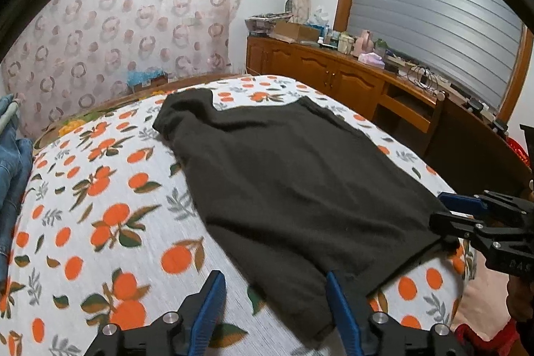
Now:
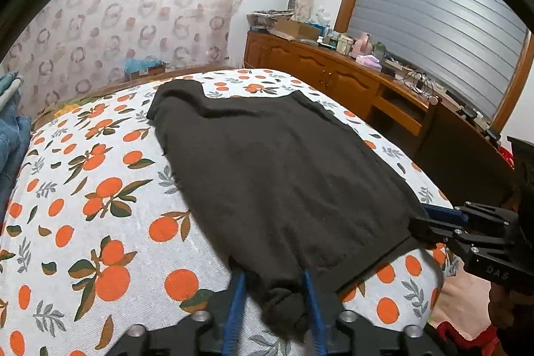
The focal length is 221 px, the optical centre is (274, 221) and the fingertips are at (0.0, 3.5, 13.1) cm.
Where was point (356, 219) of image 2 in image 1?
[380, 227]
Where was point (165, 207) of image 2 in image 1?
[176, 235]
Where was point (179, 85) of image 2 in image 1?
[189, 95]
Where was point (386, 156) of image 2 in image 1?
[401, 161]
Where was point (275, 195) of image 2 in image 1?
[292, 209]
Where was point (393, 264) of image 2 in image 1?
[415, 271]
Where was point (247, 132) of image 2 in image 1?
[258, 147]
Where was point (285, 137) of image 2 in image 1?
[298, 147]
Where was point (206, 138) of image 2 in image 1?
[215, 157]
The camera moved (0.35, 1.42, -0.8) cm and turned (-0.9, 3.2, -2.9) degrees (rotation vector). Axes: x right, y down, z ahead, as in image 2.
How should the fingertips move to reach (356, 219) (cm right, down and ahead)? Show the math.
Match in image 1: (380, 227)
Lens distortion: small
Corrected for the turn = (380, 227) rotated by (0.9, -3.2, 2.9) degrees = (365, 228)
Parallax in x = 365 - 356 = 9 px, too small to triangulate
Depth: about 16.2 cm
Right of the camera: about 6.3 cm
Down from the camera: about -0.2 cm
Offset = (right, down, depth) - fingertips = (6.3, -0.2, 16.2) - (0.0, 3.5, 13.1) = (6.3, -3.7, 3.1) cm
Is that point where the fingertips would close? no
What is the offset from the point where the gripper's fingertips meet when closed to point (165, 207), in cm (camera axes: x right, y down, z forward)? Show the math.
Match in image 1: (176, 235)
Lens distortion: too large to triangulate
Depth: about 14.9 cm
Right of the camera: about -8.1 cm
Down from the camera: about -1.1 cm
Offset = (right, down, depth) - fingertips = (-8.1, -1.1, 14.9) - (0.0, 3.5, 13.1) = (-8.1, -4.6, 1.8) cm
Is that point where the fingertips would close? no
